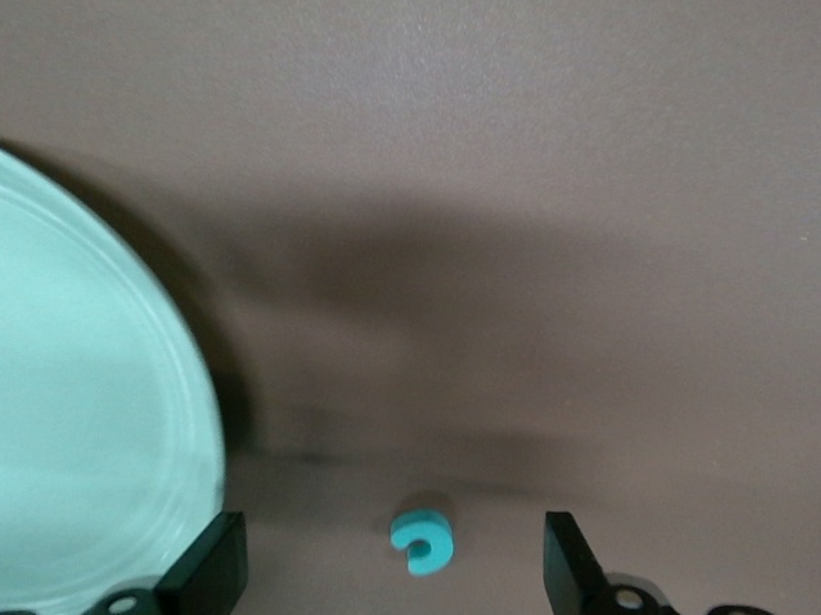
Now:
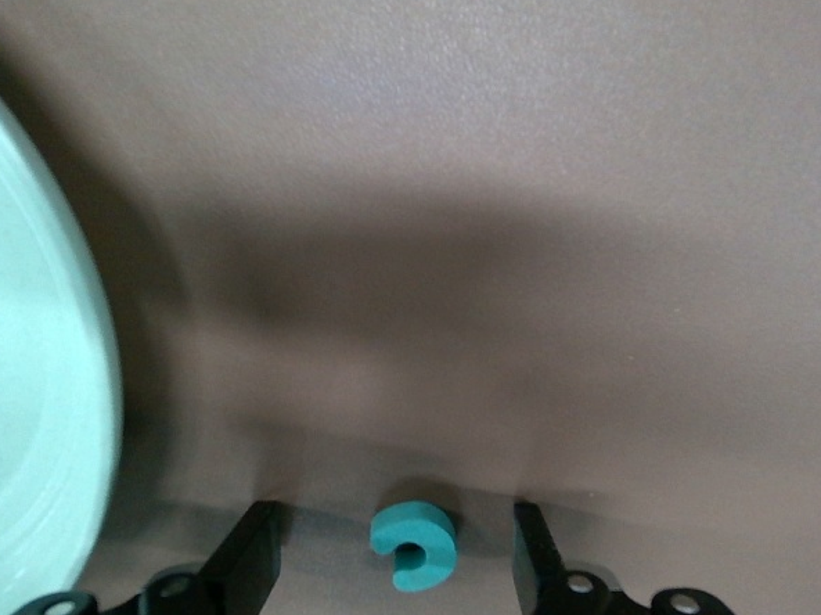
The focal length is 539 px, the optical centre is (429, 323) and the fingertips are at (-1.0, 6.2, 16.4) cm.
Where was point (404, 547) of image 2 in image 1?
[416, 542]
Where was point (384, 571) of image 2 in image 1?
[400, 560]
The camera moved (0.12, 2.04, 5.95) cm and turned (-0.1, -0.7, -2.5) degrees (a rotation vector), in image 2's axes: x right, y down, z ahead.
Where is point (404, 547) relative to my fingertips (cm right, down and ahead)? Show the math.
Match in image 1: (416, 542)
Lens distortion: small
With the camera's turn undone = (416, 542) rotated by (0.1, 0.7, 2.5) degrees = (413, 540)
Shift in x = 413 − 404 = 9 px, too small to triangulate
Estimated depth ≈ 15.4 cm
Right of the camera = (x − centre x) × depth ÷ focal length = (404 − 429) × 15.4 ÷ 539 = -0.7 cm
Down from the camera = (y − centre y) × depth ÷ focal length = (547 − 323) × 15.4 ÷ 539 = 6.4 cm
From the fingertips = (right, down, depth) − fingertips = (-0.7, 6.4, 15.4) − (-1.0, 6.2, 16.4) = (0.3, 0.2, -1.0) cm
Between the fingers? yes
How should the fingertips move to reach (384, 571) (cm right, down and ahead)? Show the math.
Match in image 1: (400, 560)
Lens distortion: small, but the parallax is too slight for a reliable depth
Estimated depth ≈ 15.6 cm
Right of the camera = (x − centre x) × depth ÷ focal length = (384 − 429) × 15.6 ÷ 539 = -1.3 cm
Down from the camera = (y − centre y) × depth ÷ focal length = (571 − 323) × 15.6 ÷ 539 = 7.2 cm
From the fingertips = (right, down, depth) − fingertips = (-1.3, 7.2, 15.6) − (-1.0, 6.2, 16.4) = (-0.3, 1.0, -0.8) cm
Between the fingers? yes
